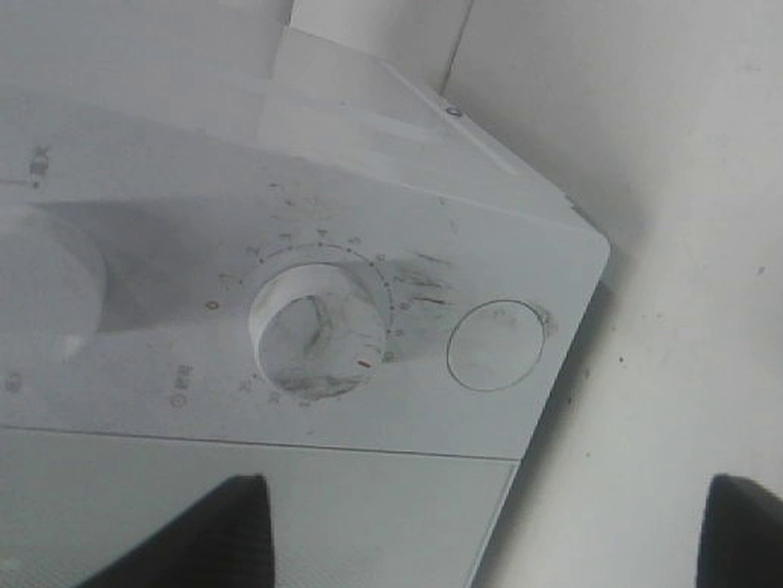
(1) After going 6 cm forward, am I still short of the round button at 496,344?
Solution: yes
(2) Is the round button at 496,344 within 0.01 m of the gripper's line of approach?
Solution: no
